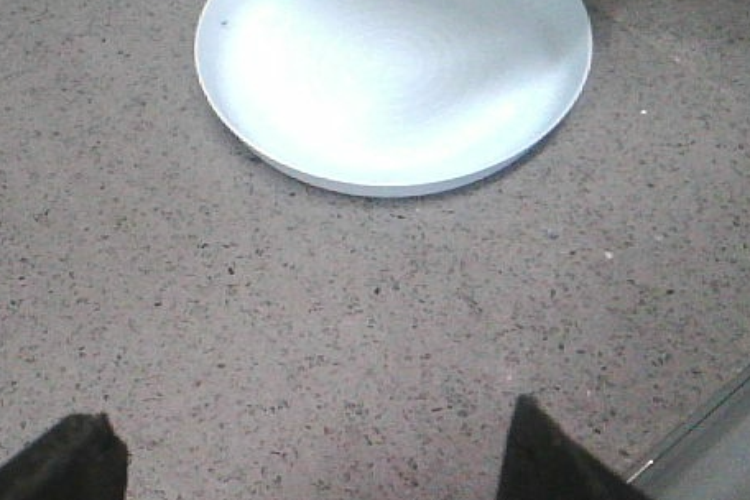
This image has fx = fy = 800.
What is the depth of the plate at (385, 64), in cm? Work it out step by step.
Physical size: about 17.9 cm
Edges: (196, 64), (589, 64)
Apparent size = 589 - 196 = 393 px
Depth = focal length * physical size / apparent size = 800 * 17.9 / 393 = 36.4 cm
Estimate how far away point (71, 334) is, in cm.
32.4
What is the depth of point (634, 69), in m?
0.382
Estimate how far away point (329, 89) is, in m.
0.383
